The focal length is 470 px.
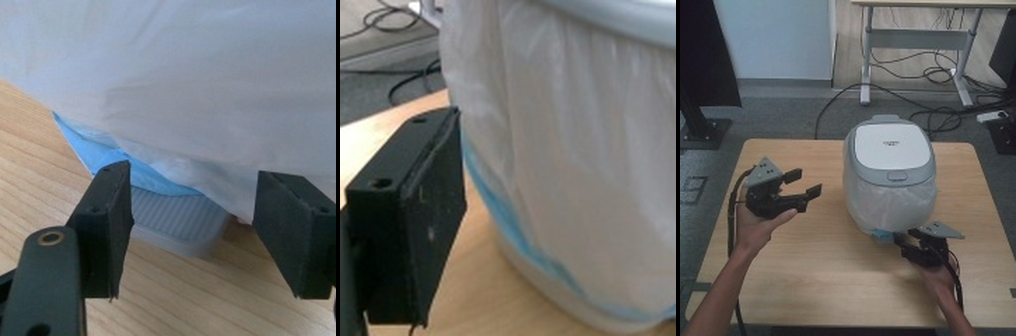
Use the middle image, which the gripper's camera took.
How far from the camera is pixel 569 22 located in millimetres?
204

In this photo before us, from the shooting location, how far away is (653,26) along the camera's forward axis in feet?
0.59

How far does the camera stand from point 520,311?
0.36 metres

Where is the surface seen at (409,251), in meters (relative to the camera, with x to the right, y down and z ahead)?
(-0.016, 0.014, 0.081)

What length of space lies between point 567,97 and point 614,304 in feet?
0.49

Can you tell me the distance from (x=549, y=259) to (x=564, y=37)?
15.0cm

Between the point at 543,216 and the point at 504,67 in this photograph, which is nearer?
the point at 504,67

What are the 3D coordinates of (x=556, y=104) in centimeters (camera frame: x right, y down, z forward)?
(2.3, -3.0, 21.9)

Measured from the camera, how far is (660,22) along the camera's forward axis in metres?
0.18

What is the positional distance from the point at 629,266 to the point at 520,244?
8.4 centimetres

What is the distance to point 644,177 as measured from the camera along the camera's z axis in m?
0.21

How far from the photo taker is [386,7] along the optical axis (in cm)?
224.4

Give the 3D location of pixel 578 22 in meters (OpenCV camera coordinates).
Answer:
(0.031, -0.064, 0.200)

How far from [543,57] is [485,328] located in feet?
0.72

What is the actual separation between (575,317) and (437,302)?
106 mm

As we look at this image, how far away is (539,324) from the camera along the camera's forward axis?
355 mm

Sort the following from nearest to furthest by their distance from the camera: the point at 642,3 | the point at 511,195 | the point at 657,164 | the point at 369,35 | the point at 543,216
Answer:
1. the point at 642,3
2. the point at 657,164
3. the point at 543,216
4. the point at 511,195
5. the point at 369,35

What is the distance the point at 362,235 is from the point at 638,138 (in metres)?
0.15

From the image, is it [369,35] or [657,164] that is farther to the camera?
[369,35]

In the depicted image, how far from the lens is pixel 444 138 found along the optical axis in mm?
98

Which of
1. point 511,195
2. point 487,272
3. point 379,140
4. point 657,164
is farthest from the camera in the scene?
point 379,140

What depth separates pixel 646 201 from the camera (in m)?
0.22

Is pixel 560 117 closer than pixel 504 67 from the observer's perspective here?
Yes
